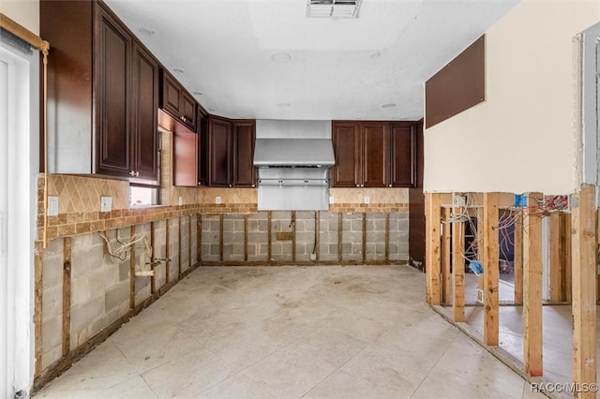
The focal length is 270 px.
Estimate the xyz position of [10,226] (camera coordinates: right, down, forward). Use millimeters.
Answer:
(-1647, 152, 1546)

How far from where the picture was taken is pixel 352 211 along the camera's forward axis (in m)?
4.62

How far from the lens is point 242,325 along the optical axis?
2.46 meters

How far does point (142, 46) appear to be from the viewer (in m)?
2.15

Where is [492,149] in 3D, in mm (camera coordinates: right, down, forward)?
(1382, -360, 1947)

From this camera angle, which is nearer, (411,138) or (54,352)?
(54,352)

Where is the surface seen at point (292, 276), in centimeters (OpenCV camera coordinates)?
(-10, 113, 396)

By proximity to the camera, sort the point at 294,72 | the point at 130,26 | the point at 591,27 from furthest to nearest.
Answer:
the point at 294,72 → the point at 130,26 → the point at 591,27

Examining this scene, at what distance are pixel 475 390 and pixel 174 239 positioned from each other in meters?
3.40

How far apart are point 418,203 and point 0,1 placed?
15.1ft

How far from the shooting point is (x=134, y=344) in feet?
6.97

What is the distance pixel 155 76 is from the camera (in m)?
2.38

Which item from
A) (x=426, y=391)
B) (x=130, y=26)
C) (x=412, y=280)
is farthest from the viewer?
(x=412, y=280)

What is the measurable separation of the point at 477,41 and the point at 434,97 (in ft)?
2.12

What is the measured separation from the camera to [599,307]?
9.34 ft

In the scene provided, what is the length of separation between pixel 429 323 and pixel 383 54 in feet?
7.93

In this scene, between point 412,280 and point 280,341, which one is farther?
point 412,280

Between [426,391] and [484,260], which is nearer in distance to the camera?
[426,391]

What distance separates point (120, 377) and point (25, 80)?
6.15 feet

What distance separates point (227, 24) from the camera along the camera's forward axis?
1.87m

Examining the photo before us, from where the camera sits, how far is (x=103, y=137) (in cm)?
171

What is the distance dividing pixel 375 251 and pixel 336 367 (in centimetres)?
296

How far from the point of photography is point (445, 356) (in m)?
1.98
